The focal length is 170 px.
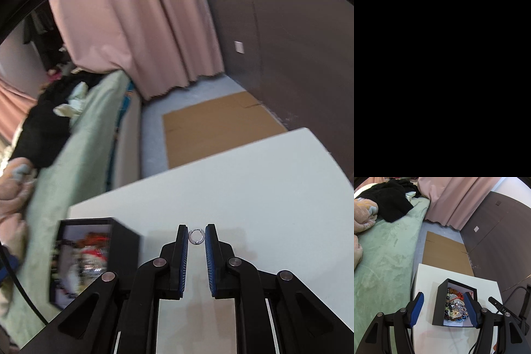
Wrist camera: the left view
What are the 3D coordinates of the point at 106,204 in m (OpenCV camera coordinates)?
(-0.117, 0.043, 0.254)

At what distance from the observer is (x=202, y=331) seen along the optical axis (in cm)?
11.3

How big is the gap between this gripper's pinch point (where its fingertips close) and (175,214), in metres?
0.08

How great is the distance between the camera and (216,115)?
101.3 centimetres

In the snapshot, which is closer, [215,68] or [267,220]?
[267,220]

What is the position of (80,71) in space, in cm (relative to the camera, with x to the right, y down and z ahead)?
(-74.6, -79.8, 93.0)

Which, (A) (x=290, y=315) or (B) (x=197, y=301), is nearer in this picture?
(A) (x=290, y=315)

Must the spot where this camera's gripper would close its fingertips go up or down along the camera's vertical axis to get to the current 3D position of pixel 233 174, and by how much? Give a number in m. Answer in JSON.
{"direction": "up", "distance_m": 0.048}

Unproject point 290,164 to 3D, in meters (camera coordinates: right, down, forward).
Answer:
(0.145, -0.019, 0.181)

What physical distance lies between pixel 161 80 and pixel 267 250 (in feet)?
4.73

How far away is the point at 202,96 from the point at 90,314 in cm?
139.4

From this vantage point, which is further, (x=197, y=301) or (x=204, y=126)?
(x=204, y=126)

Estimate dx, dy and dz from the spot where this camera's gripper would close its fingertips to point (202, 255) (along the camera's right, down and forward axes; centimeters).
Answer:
(1.0, 3.9, 3.7)

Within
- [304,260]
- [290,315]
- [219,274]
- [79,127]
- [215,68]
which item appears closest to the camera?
[290,315]

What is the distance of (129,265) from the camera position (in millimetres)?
161

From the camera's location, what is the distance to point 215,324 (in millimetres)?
114

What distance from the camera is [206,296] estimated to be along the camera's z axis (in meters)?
0.14

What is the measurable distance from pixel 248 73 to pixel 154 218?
1.17m

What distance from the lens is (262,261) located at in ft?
0.45

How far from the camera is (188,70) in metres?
1.25

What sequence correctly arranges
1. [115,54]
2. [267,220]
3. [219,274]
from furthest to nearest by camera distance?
1. [115,54]
2. [267,220]
3. [219,274]

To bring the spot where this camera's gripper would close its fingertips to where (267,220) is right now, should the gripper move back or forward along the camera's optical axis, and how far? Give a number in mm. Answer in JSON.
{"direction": "forward", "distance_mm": 32}

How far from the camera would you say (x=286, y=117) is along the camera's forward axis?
713mm

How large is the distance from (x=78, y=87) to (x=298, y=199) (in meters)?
1.14

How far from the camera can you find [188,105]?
1198 millimetres

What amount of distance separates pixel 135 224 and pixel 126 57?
1.24 meters

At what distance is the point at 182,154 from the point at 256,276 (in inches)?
33.92
